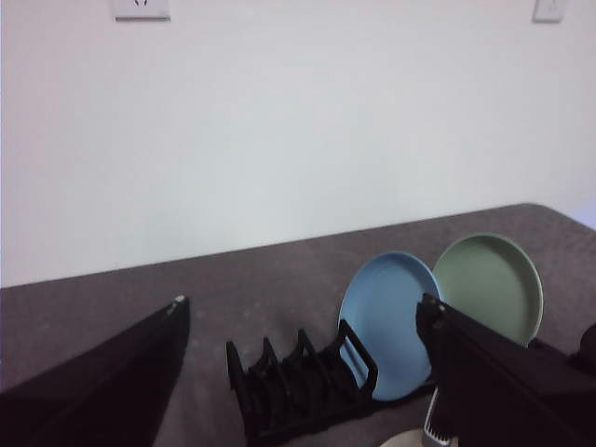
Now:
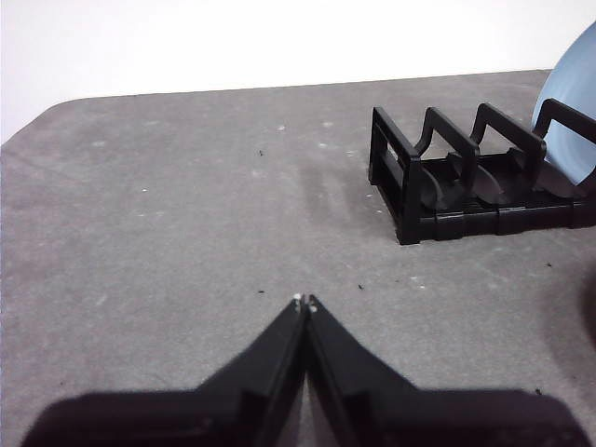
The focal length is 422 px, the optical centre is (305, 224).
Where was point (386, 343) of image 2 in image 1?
out of view
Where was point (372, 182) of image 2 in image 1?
[231, 388]
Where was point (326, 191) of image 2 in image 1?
[196, 402]
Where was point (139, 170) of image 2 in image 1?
hidden
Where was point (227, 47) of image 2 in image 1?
[111, 239]
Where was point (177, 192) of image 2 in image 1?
hidden
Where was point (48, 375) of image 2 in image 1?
out of view
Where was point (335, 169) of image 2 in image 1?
[204, 374]
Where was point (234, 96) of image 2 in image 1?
[119, 280]
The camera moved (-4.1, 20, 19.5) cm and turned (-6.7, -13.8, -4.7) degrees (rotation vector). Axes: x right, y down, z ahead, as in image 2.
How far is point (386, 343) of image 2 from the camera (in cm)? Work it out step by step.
Same point in image 1: out of view, so can't triangulate
Depth: about 26.6 cm
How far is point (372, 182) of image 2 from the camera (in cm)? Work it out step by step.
Same point in image 1: (231, 388)
Lens distortion: small
Without the rotation = (231, 388) rotated by (6.7, 13.8, 4.7) degrees = (324, 329)
Parallax in y = 329 - 182 = 147 px
Pixels from centre = 329 - 224 = 105 px
Depth = (focal length * move down - pixels from centre * move ahead) / parallax = (422 * 20 - 105 * 19.5) / 147 = (8440 - 2047.5) / 147 = 6392.5 / 147 = 43.5 cm
